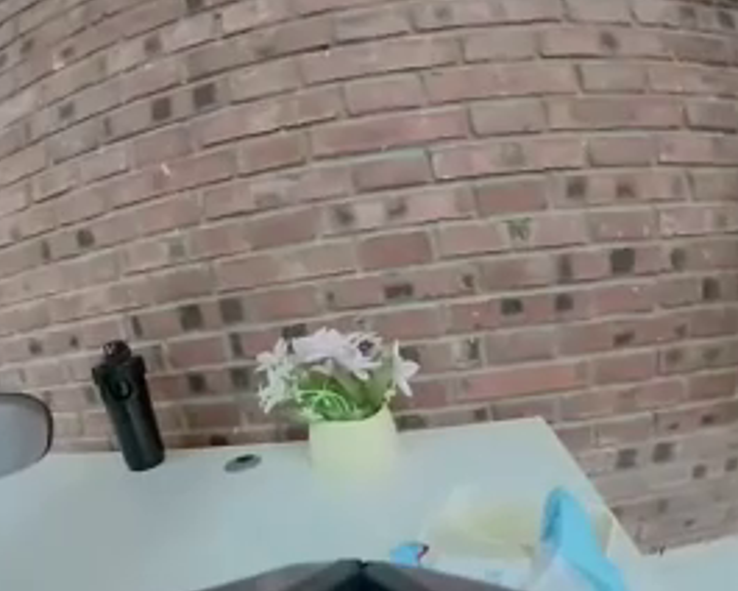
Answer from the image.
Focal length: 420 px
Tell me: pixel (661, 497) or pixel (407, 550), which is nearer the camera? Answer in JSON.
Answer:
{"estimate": "pixel (407, 550)"}
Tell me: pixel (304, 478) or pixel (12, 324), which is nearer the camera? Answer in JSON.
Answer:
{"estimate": "pixel (304, 478)"}
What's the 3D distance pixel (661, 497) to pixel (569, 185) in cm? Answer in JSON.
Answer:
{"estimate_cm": 60.0}
